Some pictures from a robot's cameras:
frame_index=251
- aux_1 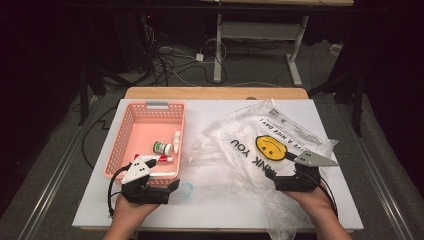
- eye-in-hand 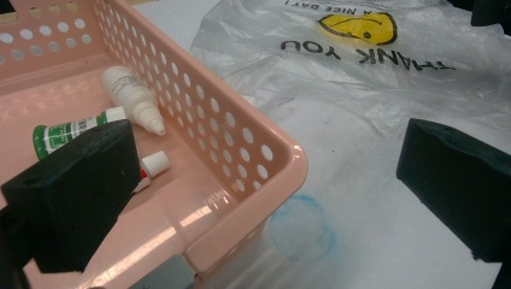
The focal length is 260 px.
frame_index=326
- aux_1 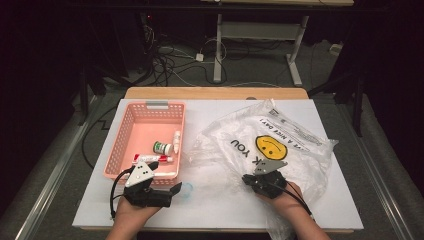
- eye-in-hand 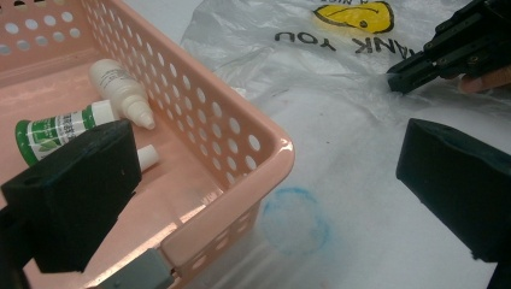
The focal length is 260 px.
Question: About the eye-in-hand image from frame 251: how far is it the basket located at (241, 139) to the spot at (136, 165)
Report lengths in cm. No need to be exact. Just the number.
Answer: 7

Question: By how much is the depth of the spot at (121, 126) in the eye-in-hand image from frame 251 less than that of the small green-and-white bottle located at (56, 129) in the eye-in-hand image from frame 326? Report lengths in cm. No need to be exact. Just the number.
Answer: 8

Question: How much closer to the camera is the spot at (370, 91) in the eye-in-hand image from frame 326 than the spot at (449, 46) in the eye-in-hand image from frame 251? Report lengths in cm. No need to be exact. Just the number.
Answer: 11

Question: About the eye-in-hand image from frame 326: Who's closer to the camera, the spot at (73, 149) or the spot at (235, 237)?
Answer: spot at (73, 149)

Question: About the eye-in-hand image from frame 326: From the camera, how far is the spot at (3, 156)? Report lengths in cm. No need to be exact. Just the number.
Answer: 19

